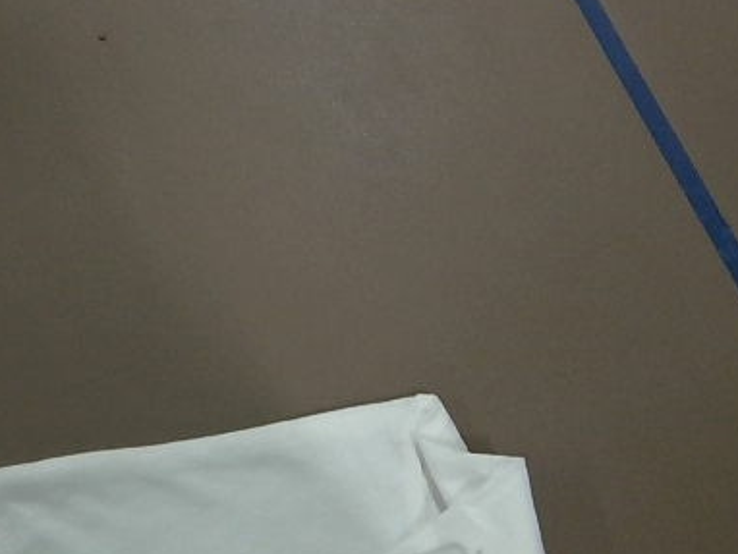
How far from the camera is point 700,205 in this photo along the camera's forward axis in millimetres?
388

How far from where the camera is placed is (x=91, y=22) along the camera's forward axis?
40.8cm

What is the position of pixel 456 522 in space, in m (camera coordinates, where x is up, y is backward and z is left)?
(-0.094, -0.352, -0.034)

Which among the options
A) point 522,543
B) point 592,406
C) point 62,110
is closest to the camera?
point 522,543

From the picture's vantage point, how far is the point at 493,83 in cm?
40.1

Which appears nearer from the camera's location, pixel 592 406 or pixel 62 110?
pixel 592 406

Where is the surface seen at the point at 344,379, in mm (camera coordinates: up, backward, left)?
(-42, -369, 10)

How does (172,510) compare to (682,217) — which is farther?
(682,217)

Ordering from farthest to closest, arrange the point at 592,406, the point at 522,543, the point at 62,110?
1. the point at 62,110
2. the point at 592,406
3. the point at 522,543

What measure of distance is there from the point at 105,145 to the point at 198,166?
0.043m

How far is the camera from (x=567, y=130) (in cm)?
39.6

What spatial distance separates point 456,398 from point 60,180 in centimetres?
19.6

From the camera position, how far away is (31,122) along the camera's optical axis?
1.296 feet

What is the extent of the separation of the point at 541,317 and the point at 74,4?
25.8cm

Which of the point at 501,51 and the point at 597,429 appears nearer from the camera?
the point at 597,429

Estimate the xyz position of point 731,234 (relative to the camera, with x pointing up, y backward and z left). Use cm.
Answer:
(1.8, -38.5, -15.3)

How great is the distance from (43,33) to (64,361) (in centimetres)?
15.5

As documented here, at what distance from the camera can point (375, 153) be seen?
1.289 ft

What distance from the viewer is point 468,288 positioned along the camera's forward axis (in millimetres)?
379

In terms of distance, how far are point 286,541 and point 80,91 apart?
0.217m

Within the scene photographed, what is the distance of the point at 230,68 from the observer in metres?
0.402

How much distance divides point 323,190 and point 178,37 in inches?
4.00

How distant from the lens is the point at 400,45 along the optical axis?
40.6cm
